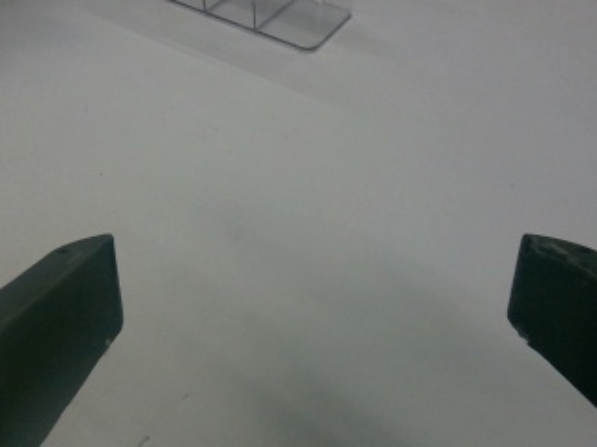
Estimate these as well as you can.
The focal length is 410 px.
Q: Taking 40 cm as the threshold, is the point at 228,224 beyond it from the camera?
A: No.
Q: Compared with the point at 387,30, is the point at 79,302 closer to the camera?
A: Yes.
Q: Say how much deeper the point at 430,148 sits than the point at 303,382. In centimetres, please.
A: I'd say 6.9 cm.
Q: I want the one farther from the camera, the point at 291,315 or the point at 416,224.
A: the point at 416,224
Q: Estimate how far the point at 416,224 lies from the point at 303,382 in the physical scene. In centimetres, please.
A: Just about 8.5 cm.
